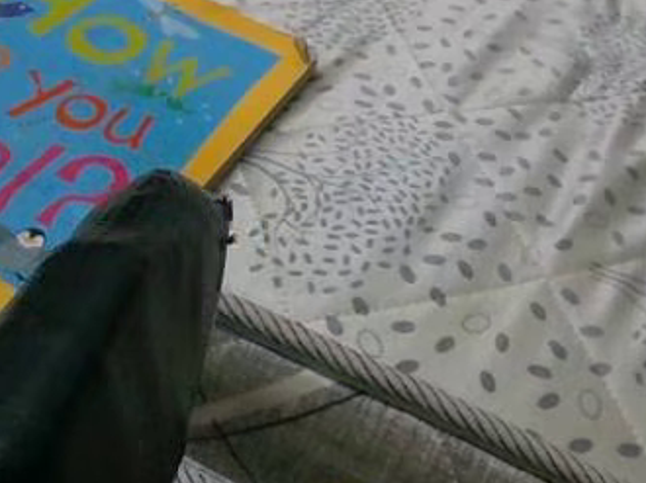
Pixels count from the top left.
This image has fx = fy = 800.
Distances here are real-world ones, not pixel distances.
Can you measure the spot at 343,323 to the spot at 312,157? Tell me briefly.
About 8.1 cm, straight-line.
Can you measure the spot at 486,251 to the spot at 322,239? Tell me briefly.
About 6.5 cm, straight-line.
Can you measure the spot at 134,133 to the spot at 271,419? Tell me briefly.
About 12.3 cm, straight-line.
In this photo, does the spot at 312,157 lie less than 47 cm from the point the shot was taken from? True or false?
true
